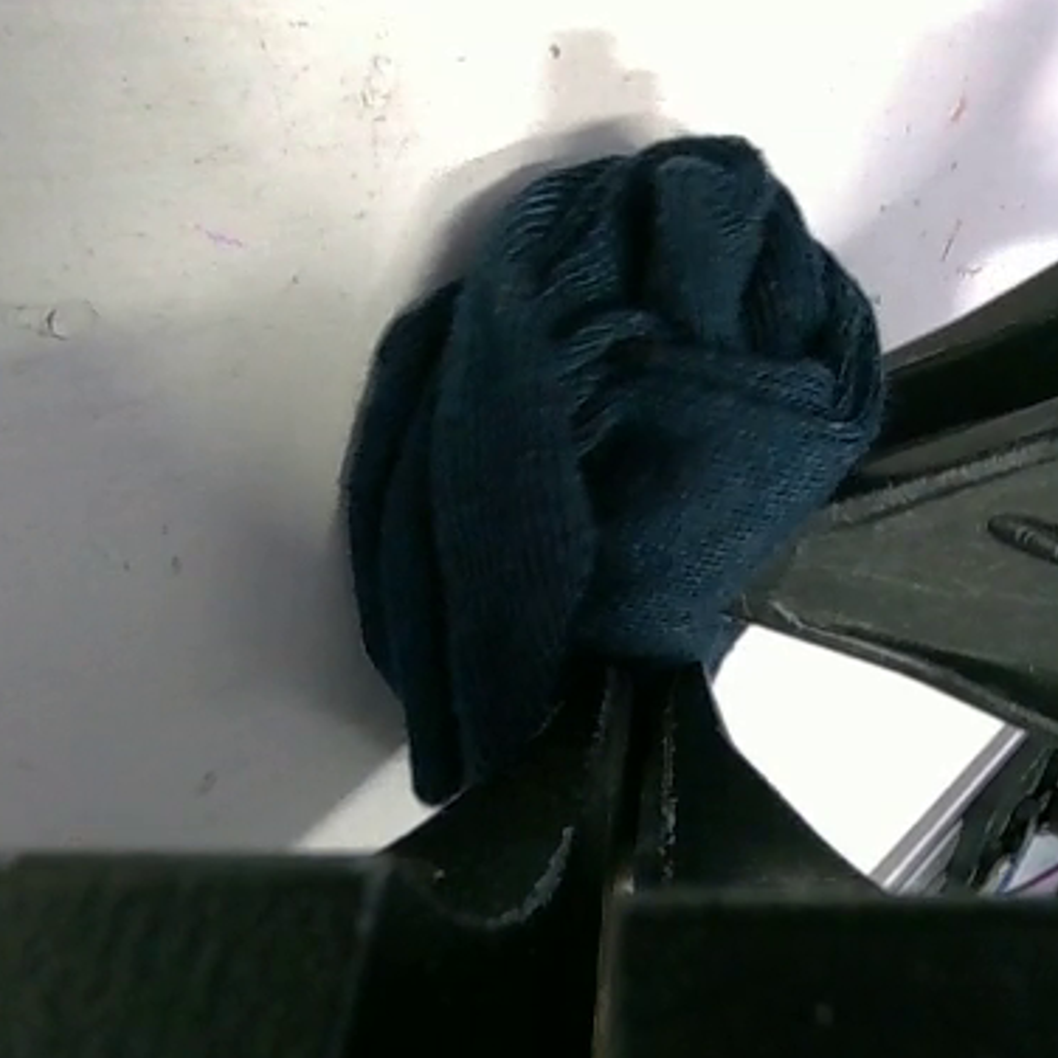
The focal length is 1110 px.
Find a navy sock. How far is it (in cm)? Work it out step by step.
Pixel: (617, 462)
Edge pixels: (350, 560), (867, 304)
Apparent span = sqrt((867 - 350)**2 + (560 - 304)**2) = 577 px
Physical span ~ 6.6 cm
Distance = focal length * physical span / apparent span = 1110 * 6.6 / 577 = 12.7 cm
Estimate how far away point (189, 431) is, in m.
0.102
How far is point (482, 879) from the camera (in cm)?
7.3
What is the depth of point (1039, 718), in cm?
14.5
